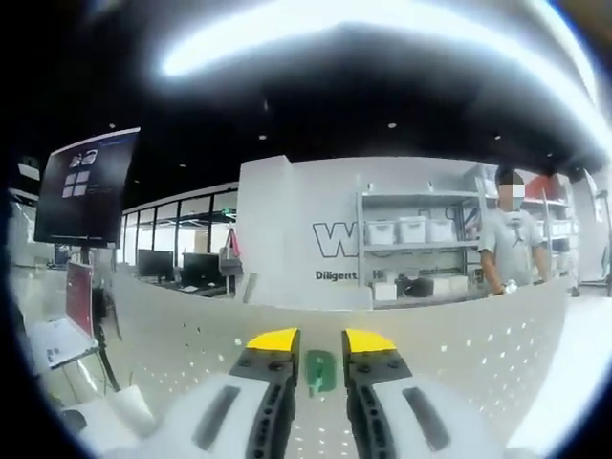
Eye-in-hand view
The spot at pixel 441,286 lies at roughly 1.83 meters from the camera.
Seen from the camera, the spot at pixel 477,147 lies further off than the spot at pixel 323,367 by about 1.99 meters.
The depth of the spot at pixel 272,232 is 2.69 meters.
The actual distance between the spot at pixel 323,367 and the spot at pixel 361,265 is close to 1.97 meters.
